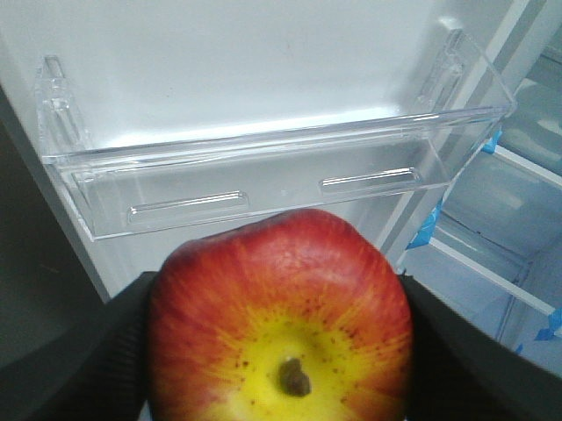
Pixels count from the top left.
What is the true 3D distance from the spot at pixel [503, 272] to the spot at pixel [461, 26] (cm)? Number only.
110

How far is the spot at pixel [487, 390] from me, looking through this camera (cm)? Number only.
7

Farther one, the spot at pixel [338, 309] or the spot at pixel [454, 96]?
spot at pixel [454, 96]

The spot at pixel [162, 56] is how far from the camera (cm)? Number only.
28

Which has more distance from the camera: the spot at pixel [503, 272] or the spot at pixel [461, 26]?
spot at pixel [503, 272]

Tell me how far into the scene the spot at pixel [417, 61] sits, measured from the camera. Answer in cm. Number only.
36

